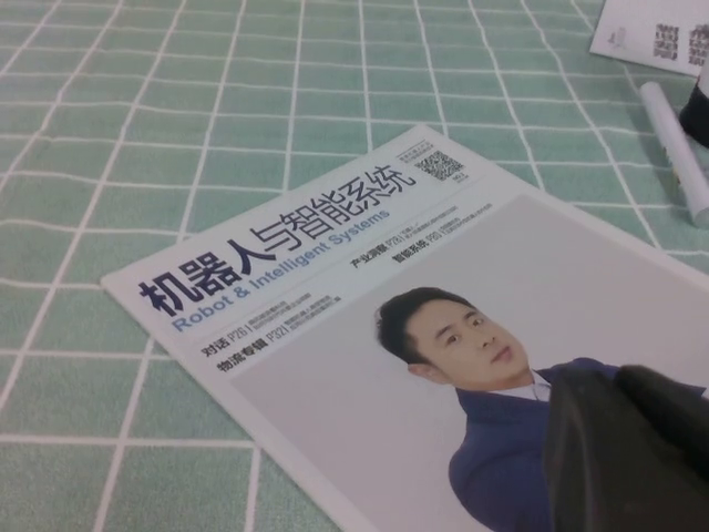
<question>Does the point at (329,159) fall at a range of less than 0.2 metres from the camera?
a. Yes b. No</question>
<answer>b</answer>
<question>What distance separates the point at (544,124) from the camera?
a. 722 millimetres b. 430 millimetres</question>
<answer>b</answer>
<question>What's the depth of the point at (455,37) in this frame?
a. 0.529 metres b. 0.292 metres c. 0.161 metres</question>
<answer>a</answer>
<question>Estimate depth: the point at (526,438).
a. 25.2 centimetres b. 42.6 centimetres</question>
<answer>a</answer>
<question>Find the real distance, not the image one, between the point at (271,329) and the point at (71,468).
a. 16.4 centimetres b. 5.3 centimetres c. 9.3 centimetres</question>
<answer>c</answer>
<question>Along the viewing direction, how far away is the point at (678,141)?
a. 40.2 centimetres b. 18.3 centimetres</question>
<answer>a</answer>
